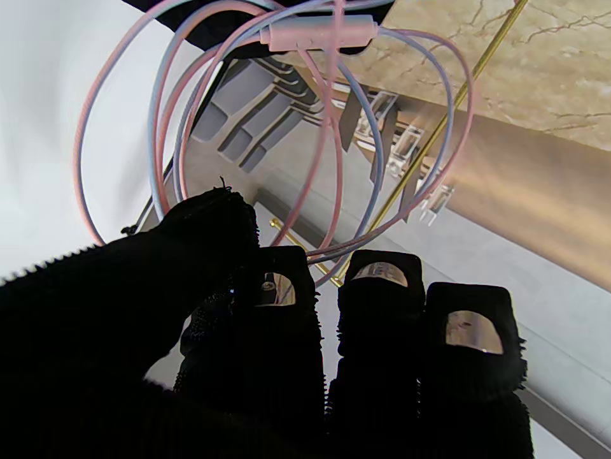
| line length the coils located at (253, 127) to the spot at pixel (561, 392) (millimeters) | 820 |
| larger camera distance the coils located at (253, 127) or the spot at pixel (41, 111) | spot at pixel (41, 111) |
| distant one of the spot at pixel (609, 256), the spot at pixel (13, 131) | spot at pixel (13, 131) |
| the spot at pixel (91, 40) range from camera (millimeters) | 1296 |
| nearest pick (the spot at pixel (384, 280), the spot at pixel (579, 131)) | spot at pixel (384, 280) |
